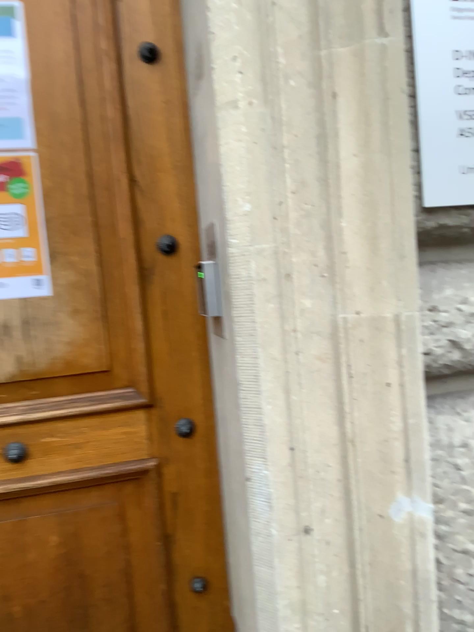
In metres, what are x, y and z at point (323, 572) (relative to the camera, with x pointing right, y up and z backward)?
(0.14, -0.42, -0.84)

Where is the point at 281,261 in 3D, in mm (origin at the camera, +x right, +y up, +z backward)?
(70, 73, -804)

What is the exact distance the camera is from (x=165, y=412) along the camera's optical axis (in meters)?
1.16

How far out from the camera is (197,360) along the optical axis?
45.9 inches

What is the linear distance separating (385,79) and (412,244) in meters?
0.25

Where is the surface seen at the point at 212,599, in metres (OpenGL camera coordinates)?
(-0.05, -0.66, -1.18)

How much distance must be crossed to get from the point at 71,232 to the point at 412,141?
2.28 ft

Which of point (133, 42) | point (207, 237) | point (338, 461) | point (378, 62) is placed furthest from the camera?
point (133, 42)

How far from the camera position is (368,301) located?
798 millimetres

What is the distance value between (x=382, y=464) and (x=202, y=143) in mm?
643

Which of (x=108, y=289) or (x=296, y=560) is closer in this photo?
(x=296, y=560)

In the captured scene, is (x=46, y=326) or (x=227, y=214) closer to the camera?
(x=227, y=214)

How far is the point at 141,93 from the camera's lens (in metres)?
1.11

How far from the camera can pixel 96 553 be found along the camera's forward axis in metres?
1.15

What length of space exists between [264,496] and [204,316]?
1.14 feet

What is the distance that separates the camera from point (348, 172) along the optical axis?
2.59ft

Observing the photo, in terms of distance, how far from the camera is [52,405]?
1103 millimetres

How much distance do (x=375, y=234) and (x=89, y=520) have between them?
87 centimetres

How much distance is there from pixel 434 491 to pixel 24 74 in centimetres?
113

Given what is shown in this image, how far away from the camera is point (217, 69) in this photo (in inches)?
31.2

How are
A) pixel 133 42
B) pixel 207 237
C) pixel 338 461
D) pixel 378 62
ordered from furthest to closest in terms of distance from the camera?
pixel 133 42 → pixel 207 237 → pixel 338 461 → pixel 378 62

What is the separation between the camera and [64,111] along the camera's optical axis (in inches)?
43.1

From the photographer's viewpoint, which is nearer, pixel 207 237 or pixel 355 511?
pixel 355 511
